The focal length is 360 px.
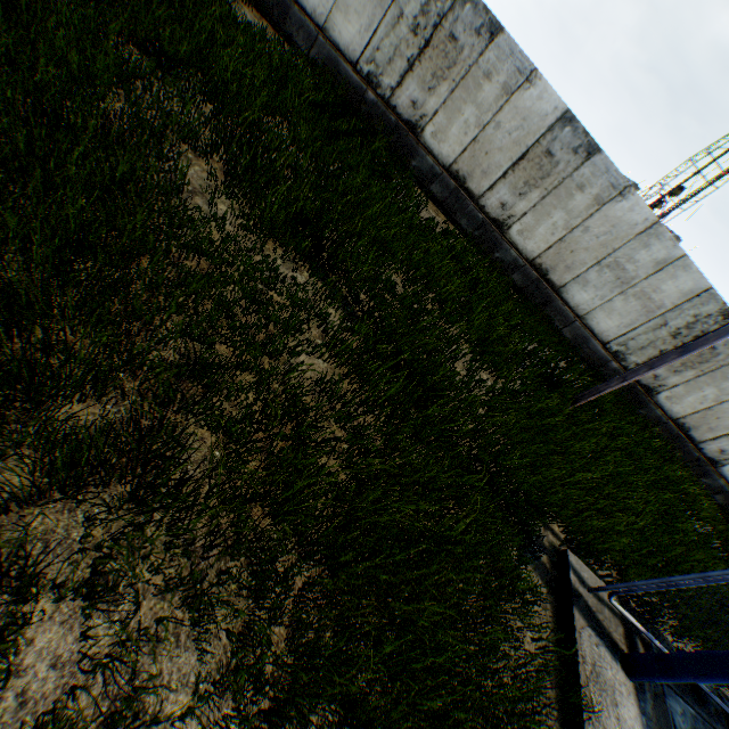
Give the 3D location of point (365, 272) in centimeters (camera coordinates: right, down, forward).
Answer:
(1, -155, 616)

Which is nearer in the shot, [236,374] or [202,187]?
[236,374]

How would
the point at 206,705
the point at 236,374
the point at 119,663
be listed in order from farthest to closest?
the point at 236,374 > the point at 206,705 > the point at 119,663

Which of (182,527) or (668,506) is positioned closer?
(182,527)

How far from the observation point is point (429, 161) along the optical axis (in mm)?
10508

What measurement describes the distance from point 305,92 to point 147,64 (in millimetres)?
4598

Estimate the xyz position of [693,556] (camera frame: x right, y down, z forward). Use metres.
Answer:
(7.33, 4.28, 8.13)

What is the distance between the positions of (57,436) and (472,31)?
11.6 metres

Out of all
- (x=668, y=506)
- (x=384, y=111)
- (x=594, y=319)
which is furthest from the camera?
(x=594, y=319)

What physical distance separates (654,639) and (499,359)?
4.87 m

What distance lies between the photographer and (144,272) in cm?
341

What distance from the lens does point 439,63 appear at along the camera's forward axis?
9.30m

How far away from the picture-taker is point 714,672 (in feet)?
13.7

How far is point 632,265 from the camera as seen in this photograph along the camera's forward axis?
33.5 feet

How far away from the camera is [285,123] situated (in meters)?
7.48

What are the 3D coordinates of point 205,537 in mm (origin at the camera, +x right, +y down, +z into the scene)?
(-1103, 1197, 2529)

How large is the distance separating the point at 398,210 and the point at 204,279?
235 inches

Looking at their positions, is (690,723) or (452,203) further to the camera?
(452,203)

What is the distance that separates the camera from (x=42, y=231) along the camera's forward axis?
2744mm

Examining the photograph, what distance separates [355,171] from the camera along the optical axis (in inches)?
299

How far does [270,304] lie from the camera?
13.9ft

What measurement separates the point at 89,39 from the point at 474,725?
8.46 m

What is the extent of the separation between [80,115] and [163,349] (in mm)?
2799
